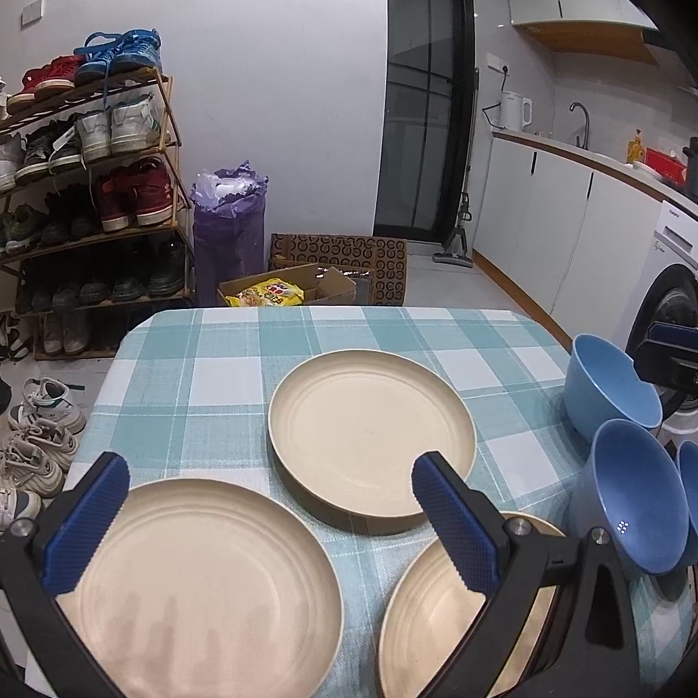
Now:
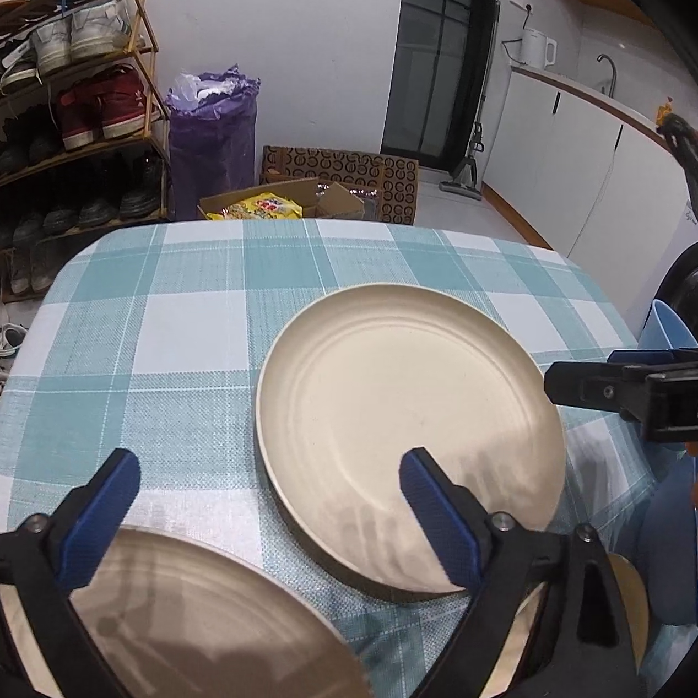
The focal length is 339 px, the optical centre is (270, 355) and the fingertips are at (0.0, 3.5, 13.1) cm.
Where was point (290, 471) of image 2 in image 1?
[290, 459]
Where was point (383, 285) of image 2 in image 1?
[348, 351]
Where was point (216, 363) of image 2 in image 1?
[242, 400]
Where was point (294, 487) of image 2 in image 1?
[294, 466]
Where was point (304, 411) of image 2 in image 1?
[297, 426]
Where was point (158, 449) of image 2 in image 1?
[207, 447]
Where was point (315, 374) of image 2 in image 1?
[304, 405]
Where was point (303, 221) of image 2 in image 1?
[300, 307]
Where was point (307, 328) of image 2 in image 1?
[298, 378]
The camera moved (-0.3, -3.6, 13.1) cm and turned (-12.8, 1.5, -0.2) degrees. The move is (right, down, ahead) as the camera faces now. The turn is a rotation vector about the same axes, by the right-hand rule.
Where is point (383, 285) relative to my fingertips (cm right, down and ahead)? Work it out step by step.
Same point in image 1: (348, 351)
Lens distortion: too large to triangulate
Depth ≈ 22.5 cm
Right of the camera ≈ 7.9 cm
Down from the camera ≈ -4.9 cm
From the fingertips = (right, down, depth) - fingertips = (7.9, -4.9, 22.5) - (0.0, 3.5, 13.1) = (7.9, -8.4, 9.4) cm
Is that point where the fingertips would close? no
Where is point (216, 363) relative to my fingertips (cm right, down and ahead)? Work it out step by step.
Same point in image 1: (242, 400)
Lens distortion: small
Without the rotation = (242, 400) rotated by (12.8, -1.5, 0.2) degrees = (233, 324)
Disparity in y = 324 - 363 = -39 px
Pixels from centre = 324 - 355 = -31 px
Depth = (focal length × move down - pixels from centre × move ahead) / disparity = (339 × (-3.6) - (-31) × 13.1) / (-39) = (-1220.4 - (-406.1)) / (-39) = -814.3 / (-39) = 20.9 cm
Right of the camera = (x - centre x) × depth / focal length = (216 - 270) × 20.9 / 339 = -3.3 cm
Down from the camera = (y - centre y) × depth / focal length = (363 - 355) × 20.9 / 339 = 0.5 cm
From the fingertips = (right, down, depth) - fingertips = (-3.3, 0.5, 20.9) - (0.0, 3.5, 13.1) = (-3.3, -3.0, 7.8) cm
Is that point where the fingertips would close? no
